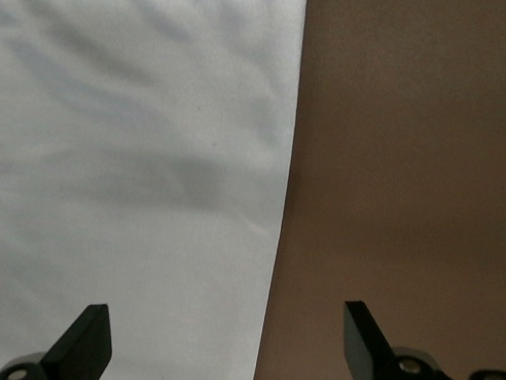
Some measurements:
> Work out how far the gripper fingertips are from the cloth at (109, 89). (Unit: millimeters) Reply in plain English.
Right now, the cloth at (109, 89) is 151 millimetres from the gripper tips.
